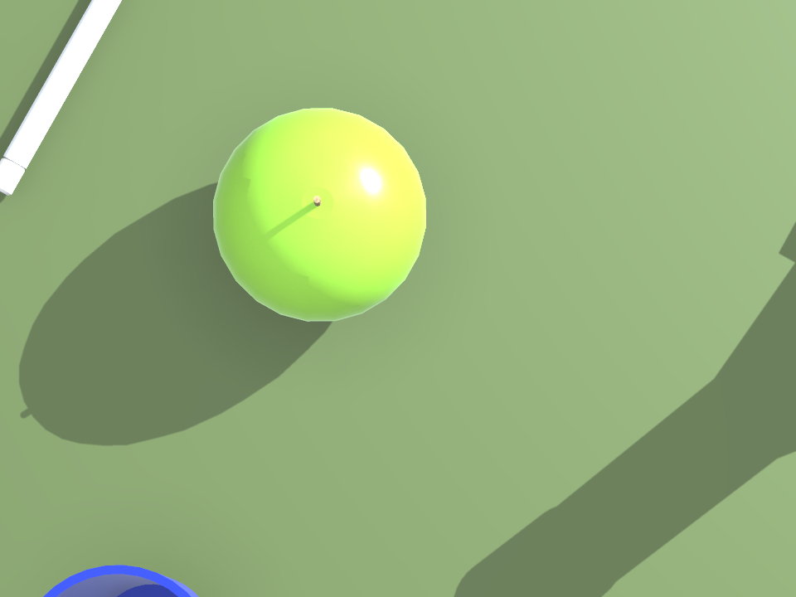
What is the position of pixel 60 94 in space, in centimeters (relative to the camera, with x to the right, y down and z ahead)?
(-13.3, -8.0, 79.2)

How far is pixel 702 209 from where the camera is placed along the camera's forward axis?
0.802m

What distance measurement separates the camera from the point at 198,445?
791 mm

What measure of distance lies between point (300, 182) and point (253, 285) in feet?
0.147

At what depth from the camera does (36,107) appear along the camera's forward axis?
0.791 metres

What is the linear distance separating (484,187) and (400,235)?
0.075 meters

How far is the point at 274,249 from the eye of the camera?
28.69 inches

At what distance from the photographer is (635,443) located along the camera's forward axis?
794 millimetres

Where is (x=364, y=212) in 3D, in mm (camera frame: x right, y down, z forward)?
(-12, -31, 727)

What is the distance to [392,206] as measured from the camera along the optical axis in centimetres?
73.3

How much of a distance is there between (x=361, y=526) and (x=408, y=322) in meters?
0.082

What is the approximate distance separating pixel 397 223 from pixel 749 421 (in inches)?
6.66

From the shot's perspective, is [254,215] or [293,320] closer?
[254,215]

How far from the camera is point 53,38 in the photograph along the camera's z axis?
0.803m

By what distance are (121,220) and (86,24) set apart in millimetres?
78

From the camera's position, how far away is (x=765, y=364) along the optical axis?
0.797 metres

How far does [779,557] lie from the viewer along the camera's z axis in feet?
2.597

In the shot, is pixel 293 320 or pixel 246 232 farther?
pixel 293 320

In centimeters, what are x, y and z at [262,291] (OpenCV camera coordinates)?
(-5.0, -0.3, 74.3)

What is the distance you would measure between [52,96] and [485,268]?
0.601ft

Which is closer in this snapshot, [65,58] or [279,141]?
[279,141]
